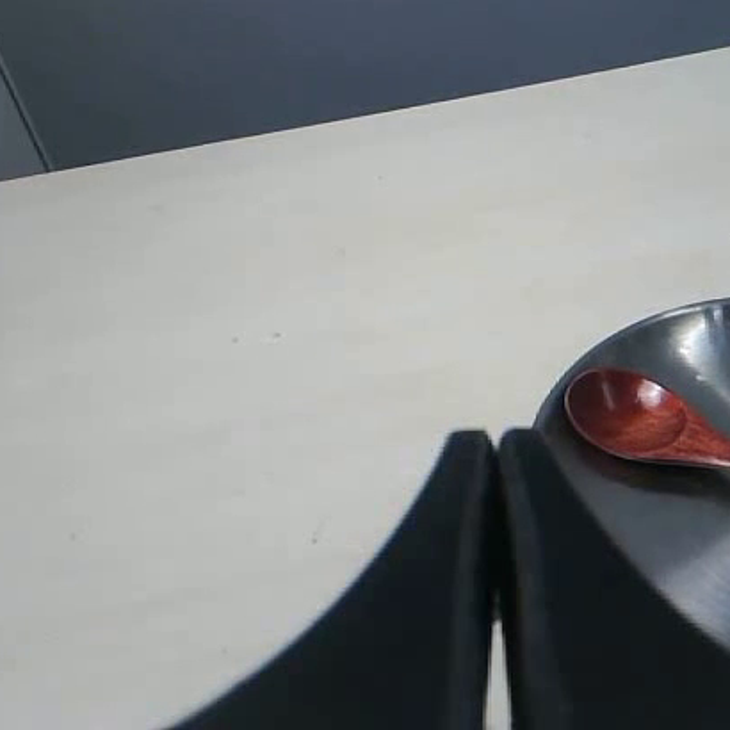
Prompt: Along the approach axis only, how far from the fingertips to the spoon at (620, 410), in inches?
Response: 8.5 in.

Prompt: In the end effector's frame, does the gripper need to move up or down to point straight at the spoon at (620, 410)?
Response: Down.

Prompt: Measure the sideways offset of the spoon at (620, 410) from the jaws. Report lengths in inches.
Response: Right 2.1 in.

